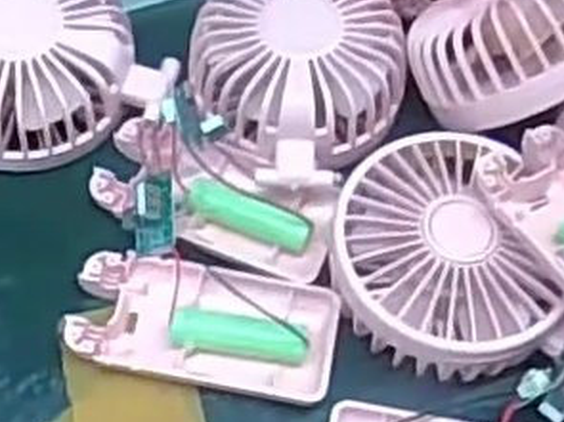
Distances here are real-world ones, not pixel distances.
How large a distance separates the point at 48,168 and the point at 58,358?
0.253ft

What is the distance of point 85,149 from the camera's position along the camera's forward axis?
1.424 feet

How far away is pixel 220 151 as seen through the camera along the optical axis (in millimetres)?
431

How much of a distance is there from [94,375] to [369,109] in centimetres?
14.5

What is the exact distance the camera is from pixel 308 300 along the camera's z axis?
406mm

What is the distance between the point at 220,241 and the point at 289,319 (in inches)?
1.70

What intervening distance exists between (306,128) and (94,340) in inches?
4.37

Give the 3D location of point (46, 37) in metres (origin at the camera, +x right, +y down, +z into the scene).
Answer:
(-0.090, -0.066, 0.418)

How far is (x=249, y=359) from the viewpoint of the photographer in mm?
399

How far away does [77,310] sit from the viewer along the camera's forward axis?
0.411 m

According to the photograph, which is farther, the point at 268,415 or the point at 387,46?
the point at 387,46

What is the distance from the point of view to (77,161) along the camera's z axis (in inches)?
17.15

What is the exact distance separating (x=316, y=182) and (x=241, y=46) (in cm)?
6.1

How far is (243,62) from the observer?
1.392 feet

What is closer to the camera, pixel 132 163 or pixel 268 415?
pixel 268 415

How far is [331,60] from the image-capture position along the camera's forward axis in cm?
42.3

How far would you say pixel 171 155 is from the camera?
43.8 centimetres

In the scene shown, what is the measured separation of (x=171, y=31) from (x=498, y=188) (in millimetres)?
169

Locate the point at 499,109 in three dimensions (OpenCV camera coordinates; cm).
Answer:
(8.1, -3.8, 40.8)

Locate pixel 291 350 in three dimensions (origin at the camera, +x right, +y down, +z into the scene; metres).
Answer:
(0.003, 0.050, 0.398)
